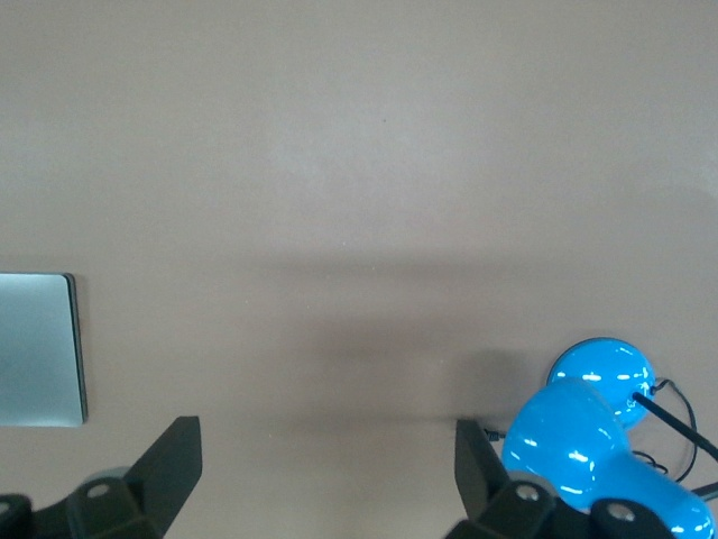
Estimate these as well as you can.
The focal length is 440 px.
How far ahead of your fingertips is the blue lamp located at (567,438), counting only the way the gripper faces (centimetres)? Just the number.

17.2

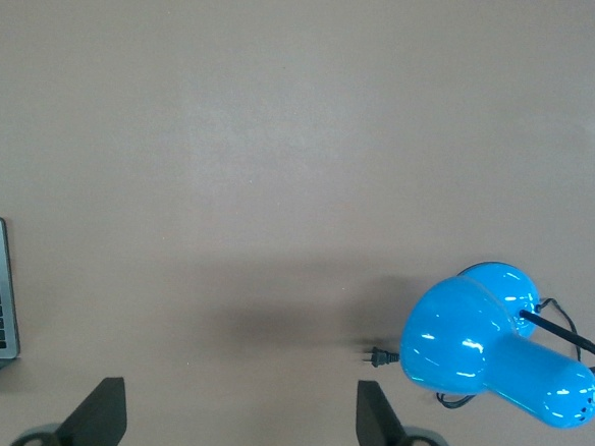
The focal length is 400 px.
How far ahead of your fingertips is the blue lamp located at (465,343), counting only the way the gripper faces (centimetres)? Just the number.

16.6

